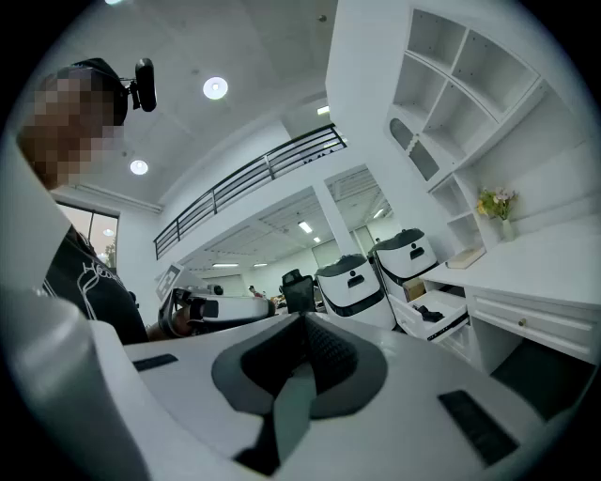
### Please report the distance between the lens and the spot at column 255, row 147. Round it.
Roughly 3.23 m from the viewpoint.

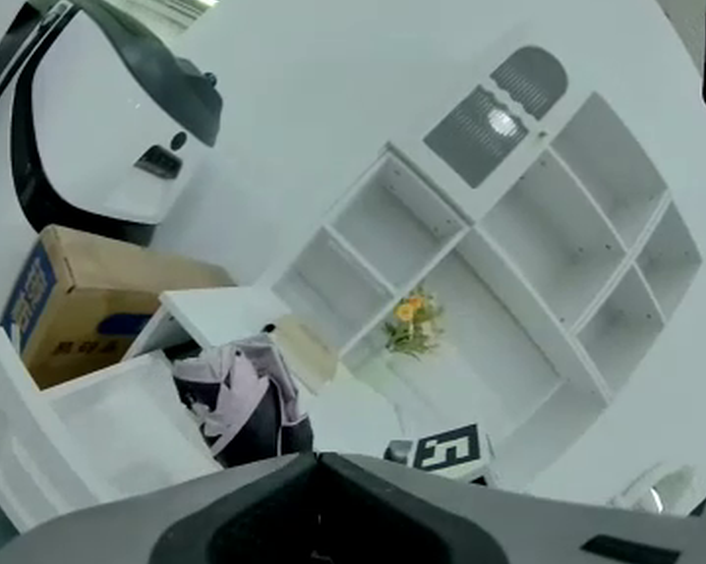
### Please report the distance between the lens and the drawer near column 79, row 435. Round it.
Roughly 0.28 m from the viewpoint.

